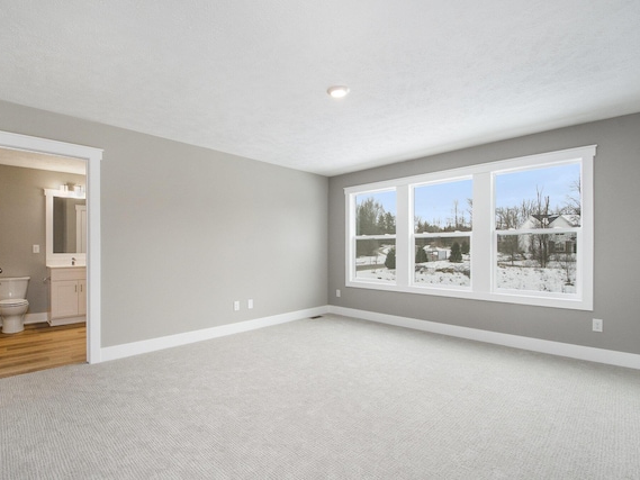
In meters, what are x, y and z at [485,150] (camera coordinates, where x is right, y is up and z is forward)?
(2.12, 1.16, 4.49)

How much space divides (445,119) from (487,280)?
6.98 ft

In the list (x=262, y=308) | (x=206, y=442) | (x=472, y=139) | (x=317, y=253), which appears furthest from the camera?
(x=317, y=253)

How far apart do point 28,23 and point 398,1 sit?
7.05 feet

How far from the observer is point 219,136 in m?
4.05

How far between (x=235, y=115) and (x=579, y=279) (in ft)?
13.4

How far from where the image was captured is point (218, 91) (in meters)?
2.89

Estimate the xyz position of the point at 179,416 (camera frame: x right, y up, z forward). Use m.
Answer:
(-1.02, -1.28, 2.44)

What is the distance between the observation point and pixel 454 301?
4.71 m

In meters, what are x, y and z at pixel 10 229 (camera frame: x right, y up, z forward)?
(-4.88, 0.16, 5.19)

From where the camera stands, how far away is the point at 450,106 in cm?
326

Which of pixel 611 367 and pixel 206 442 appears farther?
pixel 611 367

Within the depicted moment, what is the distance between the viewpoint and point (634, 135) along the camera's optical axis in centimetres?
353

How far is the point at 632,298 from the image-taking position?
3.53m

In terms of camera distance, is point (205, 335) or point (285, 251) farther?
point (285, 251)

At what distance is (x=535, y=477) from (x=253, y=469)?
4.96 feet

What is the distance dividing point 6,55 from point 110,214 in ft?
5.56

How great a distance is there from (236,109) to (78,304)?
14.4 ft

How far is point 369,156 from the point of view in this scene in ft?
16.4

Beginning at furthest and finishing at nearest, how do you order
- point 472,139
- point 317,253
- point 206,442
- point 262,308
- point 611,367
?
point 317,253 → point 262,308 → point 472,139 → point 611,367 → point 206,442

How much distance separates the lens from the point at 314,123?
11.9 ft

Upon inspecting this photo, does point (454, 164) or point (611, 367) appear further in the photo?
point (454, 164)

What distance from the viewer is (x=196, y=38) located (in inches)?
84.4
